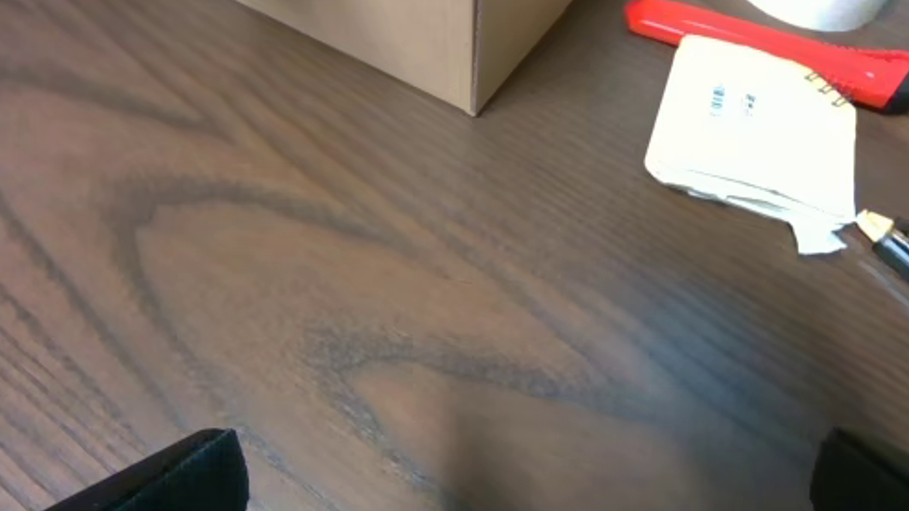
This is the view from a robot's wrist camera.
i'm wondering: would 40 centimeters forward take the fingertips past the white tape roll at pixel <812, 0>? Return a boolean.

True

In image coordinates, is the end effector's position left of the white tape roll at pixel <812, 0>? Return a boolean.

True

